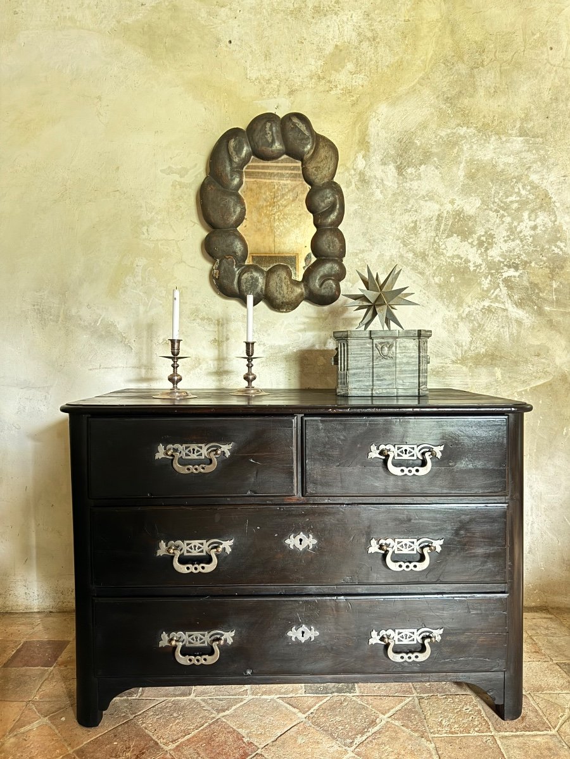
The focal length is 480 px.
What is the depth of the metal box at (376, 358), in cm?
186.1
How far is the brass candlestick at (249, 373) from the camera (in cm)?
203.3
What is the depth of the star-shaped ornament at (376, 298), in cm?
197.2
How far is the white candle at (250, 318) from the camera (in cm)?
201.0
